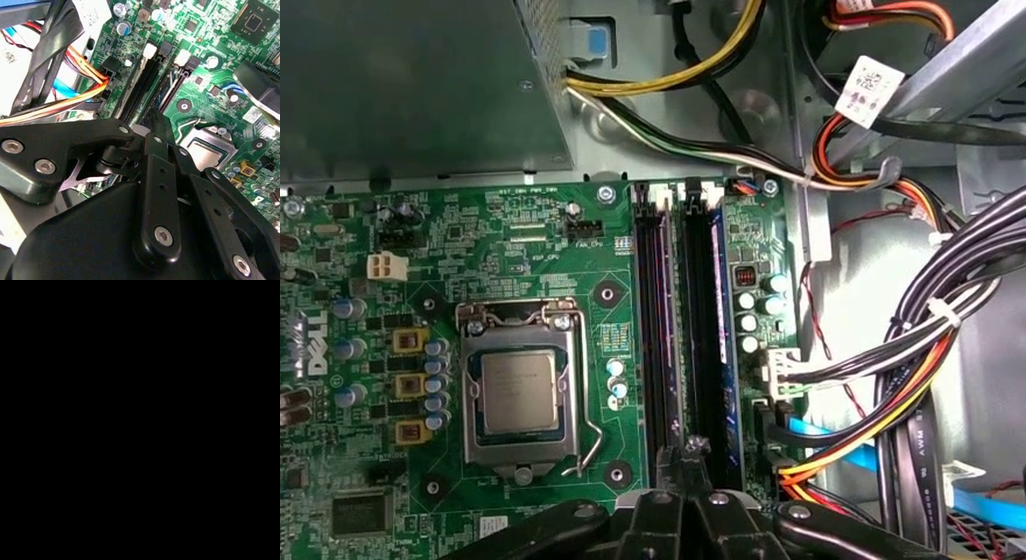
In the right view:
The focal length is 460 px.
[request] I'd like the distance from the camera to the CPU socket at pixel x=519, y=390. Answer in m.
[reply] around 0.188 meters
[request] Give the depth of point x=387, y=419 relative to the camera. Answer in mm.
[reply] around 189 millimeters
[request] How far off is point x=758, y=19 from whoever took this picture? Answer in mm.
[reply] around 158 millimeters
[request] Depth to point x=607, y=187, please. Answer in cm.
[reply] around 20.1 centimeters
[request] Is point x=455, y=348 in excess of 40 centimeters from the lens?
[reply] no
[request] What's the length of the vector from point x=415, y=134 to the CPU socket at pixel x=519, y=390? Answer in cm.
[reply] around 10.4 centimeters
